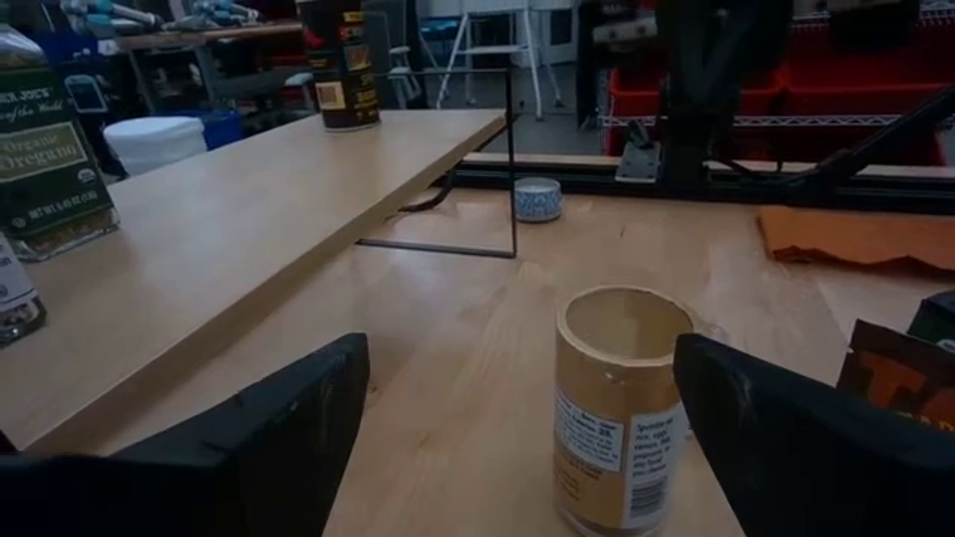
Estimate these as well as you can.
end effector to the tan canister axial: 4.1 in.
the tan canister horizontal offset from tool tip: Right by 2.1 in.
